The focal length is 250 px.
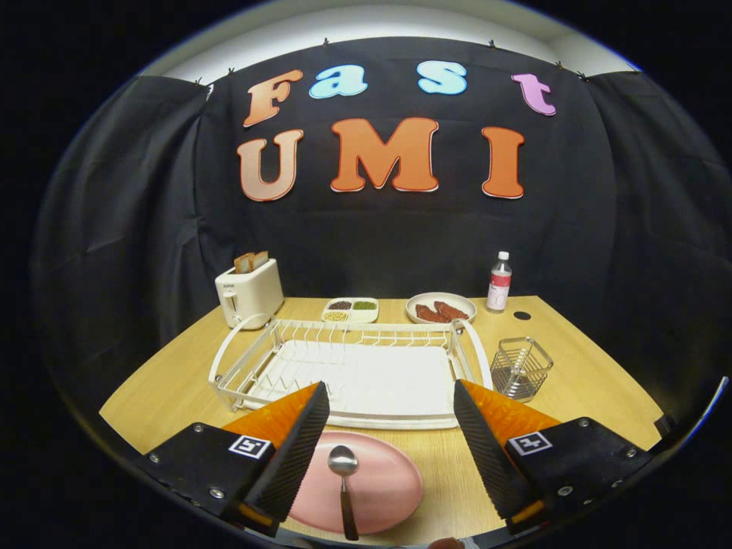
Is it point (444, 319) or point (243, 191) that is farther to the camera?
point (243, 191)

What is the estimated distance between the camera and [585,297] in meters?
0.67

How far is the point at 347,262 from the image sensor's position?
835 mm

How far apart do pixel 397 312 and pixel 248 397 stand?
487 mm

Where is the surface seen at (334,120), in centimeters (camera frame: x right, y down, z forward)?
(-12.1, -59.8, 69.1)

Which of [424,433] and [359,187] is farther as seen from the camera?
[359,187]

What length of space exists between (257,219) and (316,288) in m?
0.37

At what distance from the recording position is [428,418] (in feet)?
0.81

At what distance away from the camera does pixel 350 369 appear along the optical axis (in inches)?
17.14

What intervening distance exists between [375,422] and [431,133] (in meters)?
0.87

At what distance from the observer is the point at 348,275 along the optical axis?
849mm

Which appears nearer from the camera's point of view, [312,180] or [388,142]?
[388,142]

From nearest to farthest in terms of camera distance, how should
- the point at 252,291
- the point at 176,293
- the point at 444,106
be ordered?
the point at 252,291 → the point at 444,106 → the point at 176,293

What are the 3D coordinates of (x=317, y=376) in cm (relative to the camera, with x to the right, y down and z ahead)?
(-9.1, 21.0, 41.3)

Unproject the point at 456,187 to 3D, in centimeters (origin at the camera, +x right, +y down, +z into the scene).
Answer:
(27.8, -31.7, 70.8)

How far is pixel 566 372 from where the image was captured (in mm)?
334

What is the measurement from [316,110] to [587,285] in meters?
1.23

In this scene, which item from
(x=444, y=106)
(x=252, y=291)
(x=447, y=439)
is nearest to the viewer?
(x=447, y=439)

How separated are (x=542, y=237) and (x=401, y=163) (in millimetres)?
561

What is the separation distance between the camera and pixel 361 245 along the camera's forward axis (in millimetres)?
811

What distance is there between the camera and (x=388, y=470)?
21.1 cm

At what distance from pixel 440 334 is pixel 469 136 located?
2.306 feet

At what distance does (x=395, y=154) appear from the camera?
70.3cm
